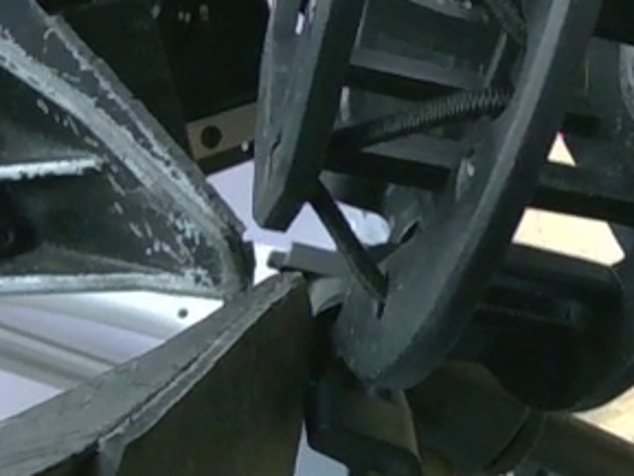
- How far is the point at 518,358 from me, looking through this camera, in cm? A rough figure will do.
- 14 centimeters
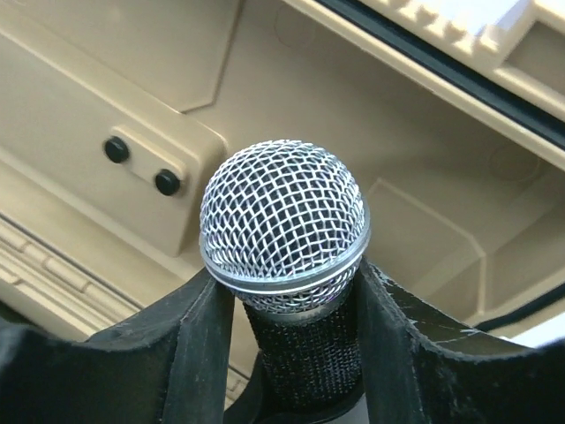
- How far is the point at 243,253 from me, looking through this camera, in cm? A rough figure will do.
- 10 centimeters
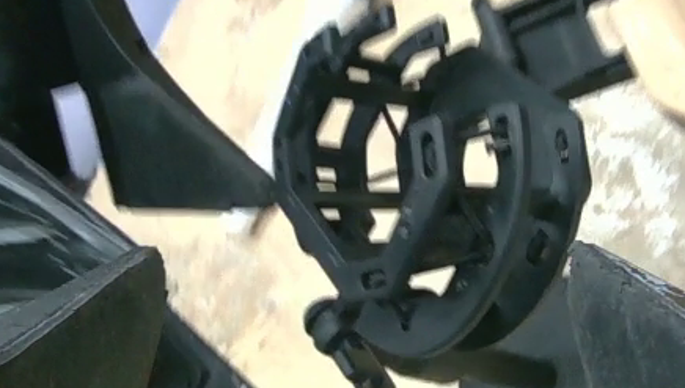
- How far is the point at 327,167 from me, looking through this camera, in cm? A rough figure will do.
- 23 centimeters
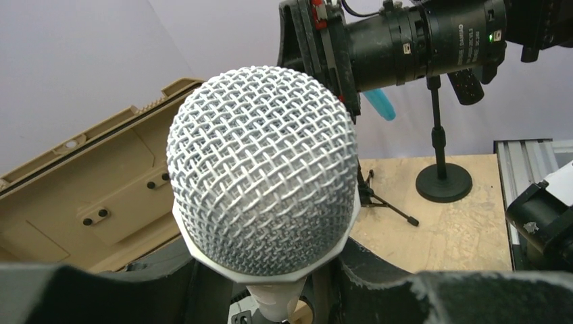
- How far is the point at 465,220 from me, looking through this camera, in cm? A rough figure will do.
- 55 centimeters
